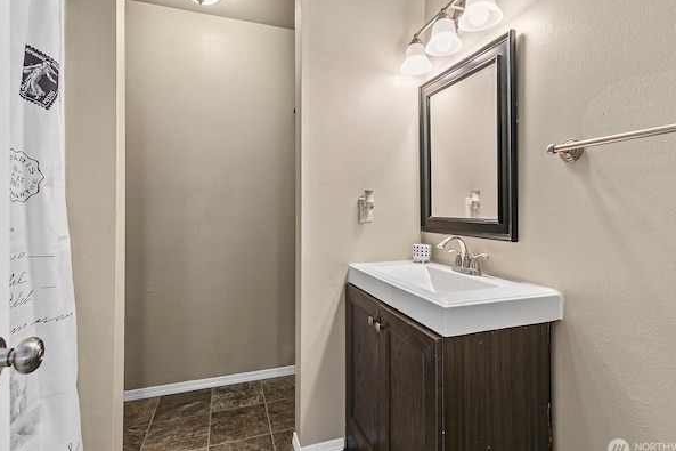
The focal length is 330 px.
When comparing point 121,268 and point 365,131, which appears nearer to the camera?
point 121,268

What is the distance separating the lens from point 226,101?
2368 millimetres

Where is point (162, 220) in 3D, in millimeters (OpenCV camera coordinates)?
(-1195, -32, 2256)

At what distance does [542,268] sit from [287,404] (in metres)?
1.78

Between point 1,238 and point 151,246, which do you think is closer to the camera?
point 1,238

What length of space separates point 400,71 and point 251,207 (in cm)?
139

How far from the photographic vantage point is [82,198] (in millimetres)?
1252

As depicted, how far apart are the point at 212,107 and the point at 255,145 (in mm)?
385

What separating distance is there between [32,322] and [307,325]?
1077mm

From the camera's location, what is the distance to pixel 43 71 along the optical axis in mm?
811

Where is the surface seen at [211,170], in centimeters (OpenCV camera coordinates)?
(-90, -39, 235)

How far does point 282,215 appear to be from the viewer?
251 cm

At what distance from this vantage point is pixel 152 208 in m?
2.23

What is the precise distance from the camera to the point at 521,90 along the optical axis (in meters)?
1.23

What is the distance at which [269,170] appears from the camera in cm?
248

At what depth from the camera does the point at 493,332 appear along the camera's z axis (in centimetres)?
101

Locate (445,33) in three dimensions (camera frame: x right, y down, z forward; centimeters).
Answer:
(48, -85, 143)

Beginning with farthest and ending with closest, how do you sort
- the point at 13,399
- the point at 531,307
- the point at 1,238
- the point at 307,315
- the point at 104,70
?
the point at 307,315 > the point at 104,70 > the point at 531,307 > the point at 13,399 > the point at 1,238

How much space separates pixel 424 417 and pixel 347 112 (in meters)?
1.41

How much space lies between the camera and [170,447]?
178 centimetres

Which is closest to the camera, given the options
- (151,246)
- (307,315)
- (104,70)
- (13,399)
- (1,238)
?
(1,238)

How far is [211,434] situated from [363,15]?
8.09 feet
